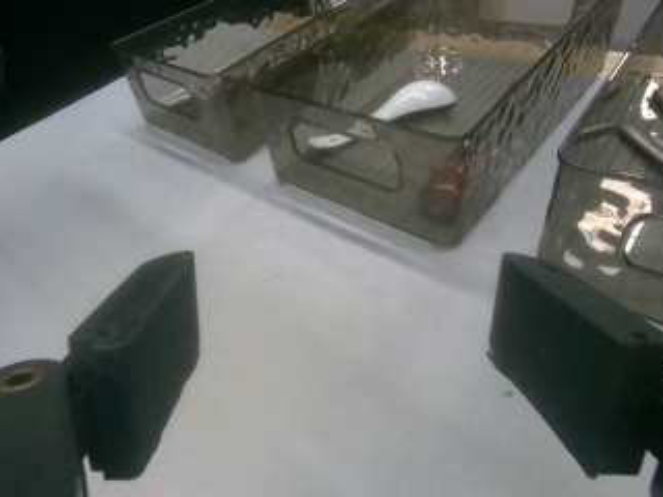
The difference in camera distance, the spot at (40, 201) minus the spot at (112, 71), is -0.24 metres.
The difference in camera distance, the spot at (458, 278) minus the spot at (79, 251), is -0.06 metres.
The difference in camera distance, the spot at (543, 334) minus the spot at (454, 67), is -0.35 metres.
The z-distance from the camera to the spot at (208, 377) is 0.23 metres.
